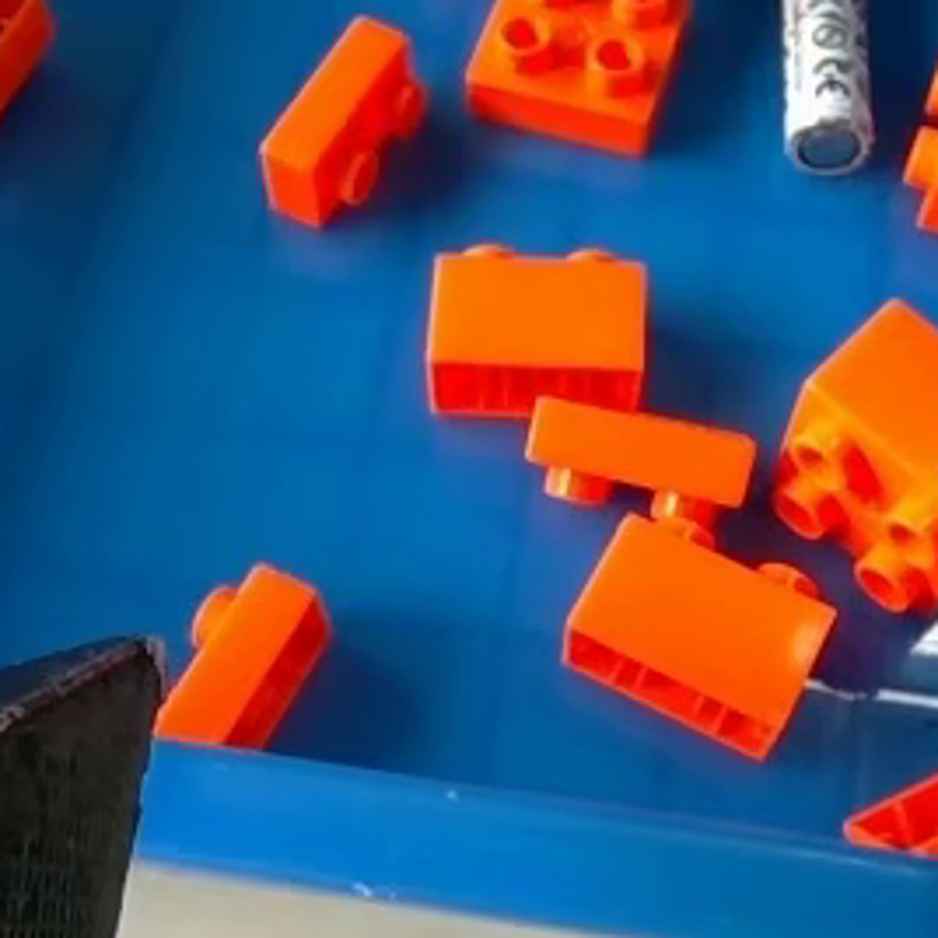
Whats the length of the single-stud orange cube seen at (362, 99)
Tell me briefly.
Estimated 32mm.
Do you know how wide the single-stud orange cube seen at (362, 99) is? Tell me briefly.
Probably around 15mm.
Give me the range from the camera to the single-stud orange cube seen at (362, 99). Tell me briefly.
Approximately 207mm.
